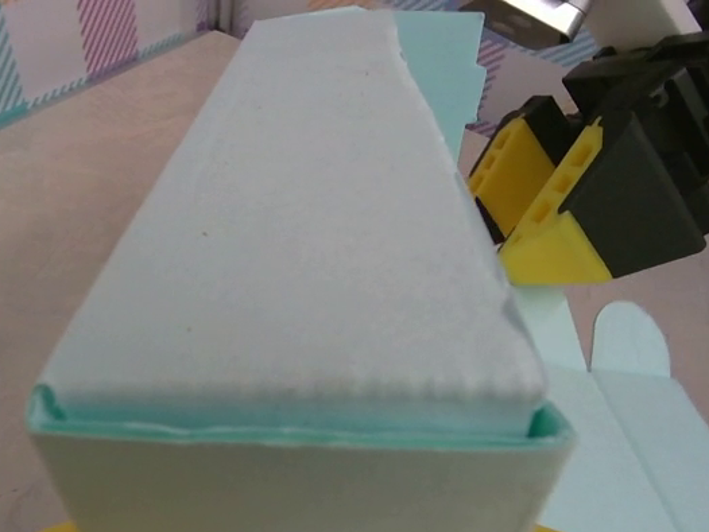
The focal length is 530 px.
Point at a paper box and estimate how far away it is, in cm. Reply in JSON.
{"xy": [305, 445], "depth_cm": 3.9}
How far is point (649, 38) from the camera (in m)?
0.208
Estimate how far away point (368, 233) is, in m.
0.055
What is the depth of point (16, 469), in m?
0.276
